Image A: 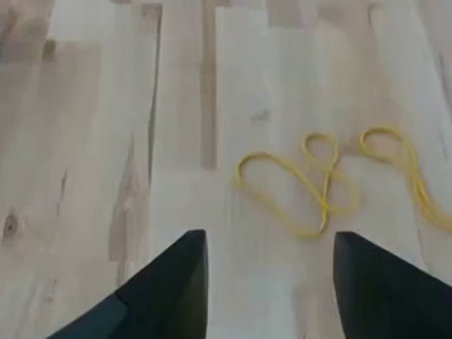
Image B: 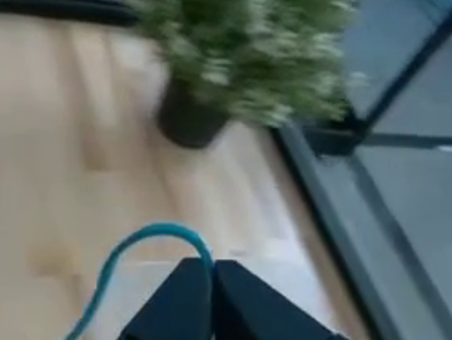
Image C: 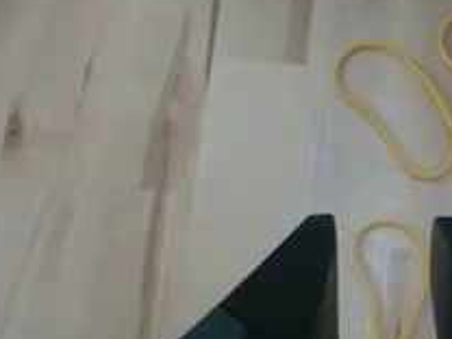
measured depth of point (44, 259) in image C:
31.4 cm
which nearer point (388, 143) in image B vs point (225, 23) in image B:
Point (225, 23) in image B
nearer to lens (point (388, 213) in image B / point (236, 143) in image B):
Point (236, 143) in image B
